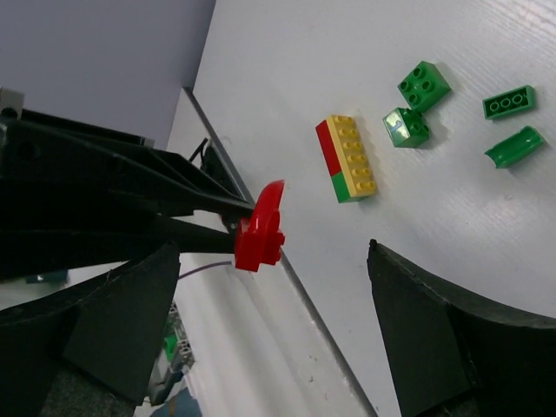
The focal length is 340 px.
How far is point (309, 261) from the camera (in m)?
0.474
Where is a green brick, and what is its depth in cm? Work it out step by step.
Pixel: (423, 87)
Opposite edges: (411, 73), (437, 102)
Apparent size = √((437 - 411)² + (102 - 73)²) = 39 px
Real size ≈ 3.5 cm
Depth = focal length × real size / apparent size = 340 × 3.5 / 39 = 30.5 cm
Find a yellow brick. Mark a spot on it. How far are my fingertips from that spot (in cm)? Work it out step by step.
Where the fingertips would meet: at (272, 249), depth ≈ 14.9 cm
Yellow brick: at (348, 147), depth ≈ 36.9 cm
Forward = object depth - fingertip depth = 36.9 - 14.9 = 22.0 cm
Right of the fingertips ≈ 7.5 cm
Down from the fingertips ≈ -8.3 cm
Total distance = √(forward² + right² + down²) = √(22.0² + 7.5² + (-8.3)²) = 24.7 cm
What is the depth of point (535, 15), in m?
0.247
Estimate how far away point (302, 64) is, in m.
0.455
